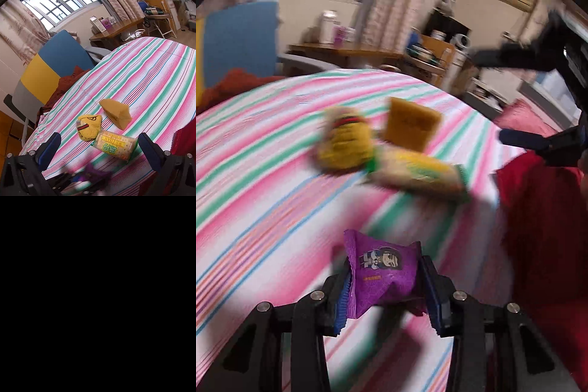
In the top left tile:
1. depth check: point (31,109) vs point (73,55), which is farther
I think point (31,109).
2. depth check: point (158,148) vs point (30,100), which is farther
I think point (30,100).
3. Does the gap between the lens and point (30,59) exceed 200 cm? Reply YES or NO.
NO.
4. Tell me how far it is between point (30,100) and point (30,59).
roughly 49.9 cm
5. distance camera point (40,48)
Depth: 84.6 cm.
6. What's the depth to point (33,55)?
About 84.5 cm from the camera.
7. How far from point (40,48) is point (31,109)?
Estimated: 76.3 cm.
